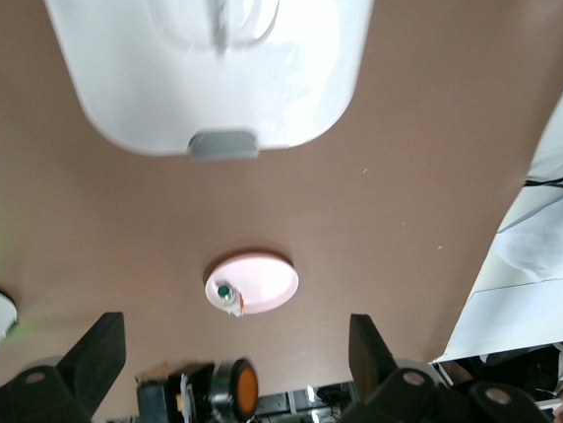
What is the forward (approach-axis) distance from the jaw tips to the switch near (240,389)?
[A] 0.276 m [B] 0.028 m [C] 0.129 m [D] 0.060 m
[C]
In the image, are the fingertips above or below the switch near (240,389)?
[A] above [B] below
[A]
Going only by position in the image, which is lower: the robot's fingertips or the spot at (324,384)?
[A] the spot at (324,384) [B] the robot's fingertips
[A]
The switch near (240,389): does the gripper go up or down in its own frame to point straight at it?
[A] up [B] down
[B]
